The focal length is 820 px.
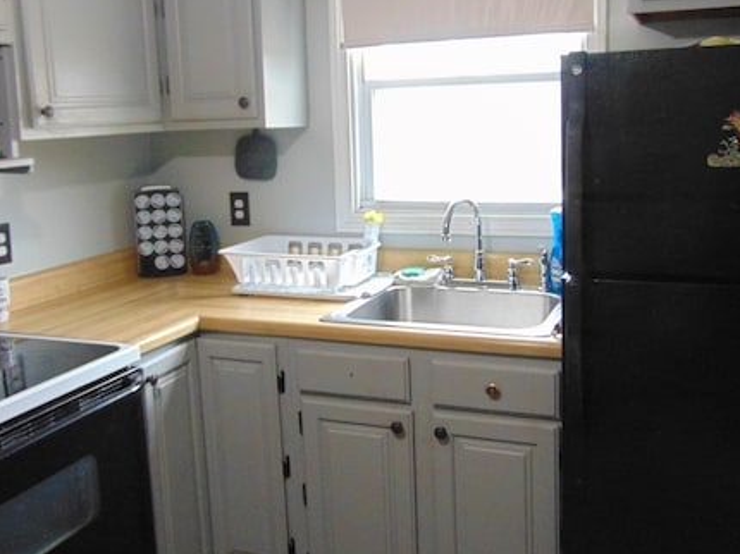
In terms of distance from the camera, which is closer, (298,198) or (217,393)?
(217,393)

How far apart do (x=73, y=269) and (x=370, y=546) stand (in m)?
1.29

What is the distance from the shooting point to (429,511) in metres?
2.17

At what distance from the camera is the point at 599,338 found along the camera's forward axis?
1803 mm

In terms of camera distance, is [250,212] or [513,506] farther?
[250,212]

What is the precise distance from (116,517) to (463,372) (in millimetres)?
901

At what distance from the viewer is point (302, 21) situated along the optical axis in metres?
2.72

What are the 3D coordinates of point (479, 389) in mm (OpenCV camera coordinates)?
(269, 276, 2036)

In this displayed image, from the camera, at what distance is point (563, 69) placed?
1.72 meters

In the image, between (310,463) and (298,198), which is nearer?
(310,463)

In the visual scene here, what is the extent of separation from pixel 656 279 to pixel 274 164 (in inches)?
60.2

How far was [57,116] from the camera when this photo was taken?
2.26 meters

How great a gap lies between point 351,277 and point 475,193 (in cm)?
51

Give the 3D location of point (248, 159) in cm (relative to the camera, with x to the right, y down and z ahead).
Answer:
(-43, -42, 287)

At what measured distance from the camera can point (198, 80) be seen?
2.61 meters

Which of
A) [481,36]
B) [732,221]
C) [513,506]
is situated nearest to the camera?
[732,221]

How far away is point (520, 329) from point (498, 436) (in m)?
0.33

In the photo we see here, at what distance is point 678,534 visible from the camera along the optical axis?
182 cm

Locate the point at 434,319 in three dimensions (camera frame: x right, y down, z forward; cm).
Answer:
(20, 13, 256)

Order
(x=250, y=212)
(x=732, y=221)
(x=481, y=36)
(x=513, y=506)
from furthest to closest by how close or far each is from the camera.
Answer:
(x=250, y=212) > (x=481, y=36) > (x=513, y=506) > (x=732, y=221)

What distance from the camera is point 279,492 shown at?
2.35 metres

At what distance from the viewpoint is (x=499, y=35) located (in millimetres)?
2460

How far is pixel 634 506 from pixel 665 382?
11.7 inches
